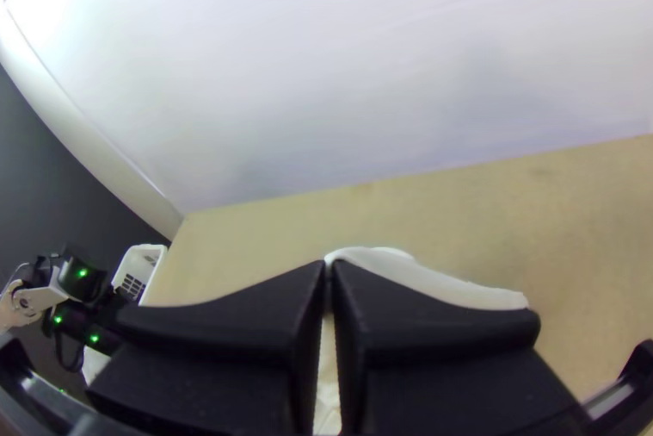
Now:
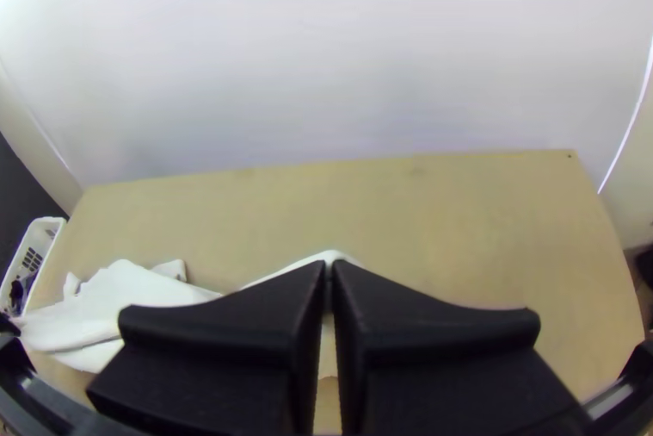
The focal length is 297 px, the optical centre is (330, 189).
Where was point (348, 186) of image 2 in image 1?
[476, 194]
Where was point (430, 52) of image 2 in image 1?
[533, 42]
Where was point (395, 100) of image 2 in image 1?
[505, 95]
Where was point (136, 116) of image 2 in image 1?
[232, 139]
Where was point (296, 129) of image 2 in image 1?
[407, 136]
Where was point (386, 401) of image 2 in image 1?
on the gripper
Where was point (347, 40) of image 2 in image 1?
[449, 38]
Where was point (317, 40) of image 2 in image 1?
[418, 41]
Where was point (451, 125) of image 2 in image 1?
[560, 115]
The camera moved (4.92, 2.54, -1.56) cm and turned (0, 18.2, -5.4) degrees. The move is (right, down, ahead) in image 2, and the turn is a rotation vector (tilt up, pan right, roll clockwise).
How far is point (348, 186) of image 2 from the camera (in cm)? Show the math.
In image 1: (476, 194)
Lens distortion: too large to triangulate
Depth ≈ 45.9 cm
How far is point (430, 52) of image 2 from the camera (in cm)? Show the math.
In image 1: (533, 42)
Lens distortion: too large to triangulate
Depth ≈ 45.2 cm
